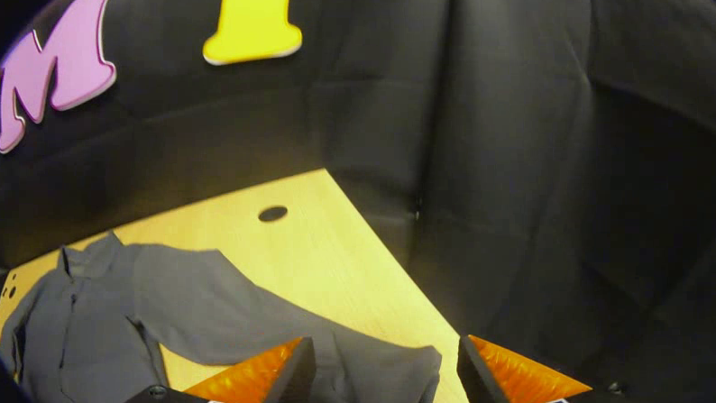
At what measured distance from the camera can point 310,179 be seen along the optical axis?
0.61m

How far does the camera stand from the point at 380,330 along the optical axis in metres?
0.27

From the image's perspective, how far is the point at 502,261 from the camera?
0.53 m

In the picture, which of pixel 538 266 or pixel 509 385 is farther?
pixel 538 266

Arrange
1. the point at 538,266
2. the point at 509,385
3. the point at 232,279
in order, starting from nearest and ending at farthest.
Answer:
1. the point at 509,385
2. the point at 232,279
3. the point at 538,266

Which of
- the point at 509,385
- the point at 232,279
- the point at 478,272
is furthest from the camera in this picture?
the point at 478,272

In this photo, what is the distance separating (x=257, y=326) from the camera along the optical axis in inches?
11.02

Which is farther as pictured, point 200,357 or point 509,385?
point 200,357

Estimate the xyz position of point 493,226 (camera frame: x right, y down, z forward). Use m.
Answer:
(0.265, 0.054, 0.518)

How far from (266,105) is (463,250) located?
1.715 feet

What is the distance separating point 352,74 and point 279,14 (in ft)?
0.67

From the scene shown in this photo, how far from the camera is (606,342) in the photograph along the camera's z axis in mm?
358

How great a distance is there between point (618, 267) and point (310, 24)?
2.413ft

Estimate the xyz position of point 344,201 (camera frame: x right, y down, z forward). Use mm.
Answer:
(-25, 0, 521)

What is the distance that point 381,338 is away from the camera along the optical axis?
258 millimetres

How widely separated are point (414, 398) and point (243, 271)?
0.29 m

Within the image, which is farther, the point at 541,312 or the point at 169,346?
the point at 541,312

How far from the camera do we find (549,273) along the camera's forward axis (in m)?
0.46

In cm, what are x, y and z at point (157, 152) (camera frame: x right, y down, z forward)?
(-38.6, -11.2, 44.9)

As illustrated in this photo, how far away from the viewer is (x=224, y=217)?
1.660 ft

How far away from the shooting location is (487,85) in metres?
0.45

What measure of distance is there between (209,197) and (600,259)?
0.79 meters

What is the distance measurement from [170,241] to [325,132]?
39.7 cm
